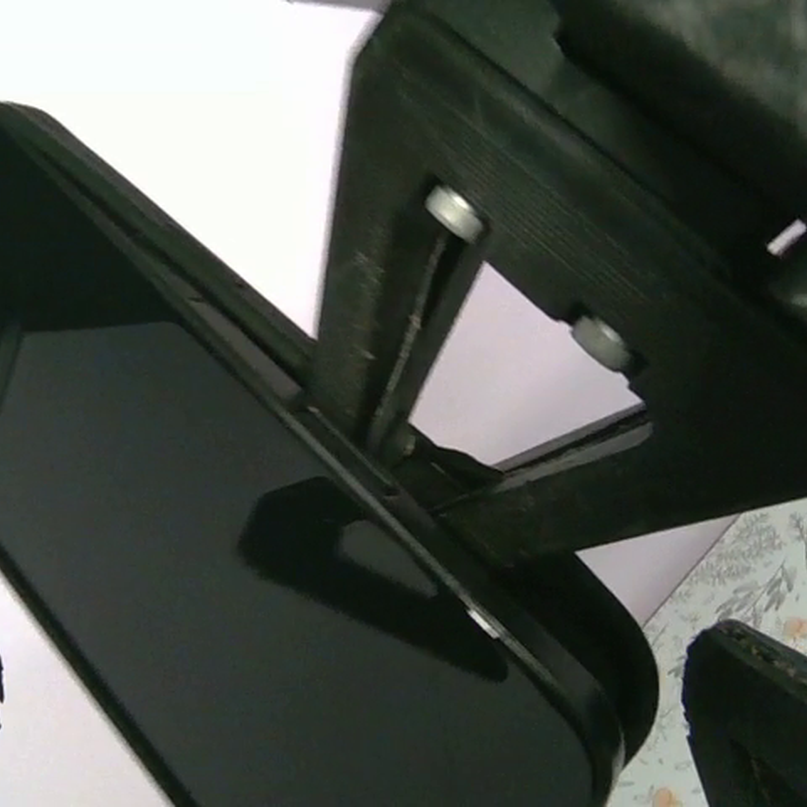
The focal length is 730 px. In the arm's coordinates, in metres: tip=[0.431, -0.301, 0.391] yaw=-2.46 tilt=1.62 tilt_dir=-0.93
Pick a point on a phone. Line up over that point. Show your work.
Phone: at (315, 664)
Spot straight below the gripper: (364, 688)
Gap right in the image ≈ -0.006 m
Gap up in the image ≈ 0.006 m
Image right, in the arm's axes = (cos(yaw), sin(yaw)) = (cos(-2.46), sin(-2.46)) = (-0.777, -0.630)
Image up, in the arm's axes = (-sin(yaw), cos(yaw)) = (0.630, -0.777)
Move = gap right × image right + gap up × image up = -0.006 × (-0.777, -0.630) + 0.006 × (0.630, -0.777) = (0.008, -0.001) m
New position = tip + move = (0.431, -0.301) + (0.008, -0.001) = (0.439, -0.302) m
Distance to move = √(0.008² + (-0.001)²) = 0.008 m
Already lined up (within 0.02 m)? 0.008 < 0.02, so yes
